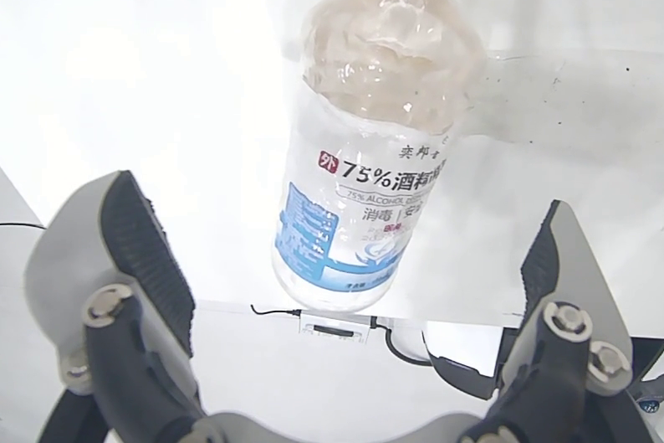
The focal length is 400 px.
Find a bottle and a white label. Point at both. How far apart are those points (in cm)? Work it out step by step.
Bottle: pixel (392, 63), depth ≈ 12.6 cm
White label: pixel (359, 180), depth ≈ 14.1 cm
Difference across the image ≈ 3.8 cm
Depth difference = 14.1 − 12.6 = 1.5 cm
Distance = √(difference across the image² + depth difference²) = √(3.8² + 1.5²) = 4.1 cm
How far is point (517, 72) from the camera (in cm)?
17.1
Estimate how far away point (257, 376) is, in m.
1.804
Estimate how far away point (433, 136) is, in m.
0.134
